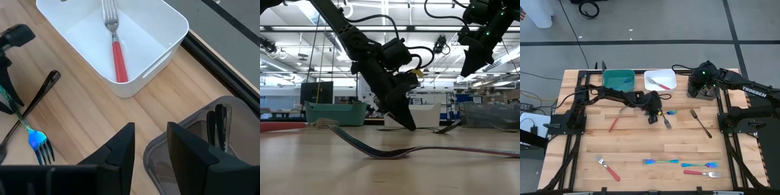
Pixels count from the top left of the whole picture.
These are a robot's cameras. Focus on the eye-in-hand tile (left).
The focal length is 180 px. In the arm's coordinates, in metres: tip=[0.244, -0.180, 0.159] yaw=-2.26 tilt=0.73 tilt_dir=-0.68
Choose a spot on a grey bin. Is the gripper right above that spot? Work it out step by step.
Grey bin: pixel (257, 135)
Spot straight below the gripper: (145, 151)
Gap right in the picture ≈ 0.174 m
Gap up in the picture ≈ 0.022 m
Picture right, in the arm's axes = (cos(yaw), sin(yaw)) = (cos(-2.26), sin(-2.26)) = (-0.636, -0.772)
Picture up, in the arm's axes = (-sin(yaw), cos(yaw)) = (0.772, -0.636)
Move = gap right * picture right + gap up * picture up = 0.174 * (-0.636, -0.772) + 0.022 * (0.772, -0.636) = (-0.094, -0.148) m
Target = tip + move = (0.244, -0.180) + (-0.094, -0.148) = (0.150, -0.328) m
Length of the move = sqrt((-0.094)^2 + (-0.148)^2) = 0.175 m
Lined up (within 0.02 m)? 0.175 >= 0.02, so no
